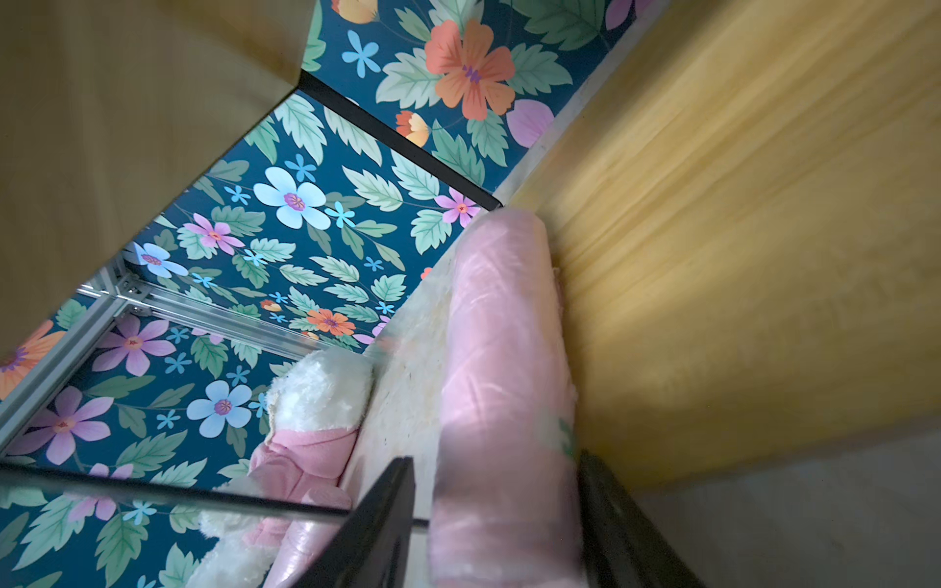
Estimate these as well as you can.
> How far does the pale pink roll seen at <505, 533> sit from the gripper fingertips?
0.015 meters
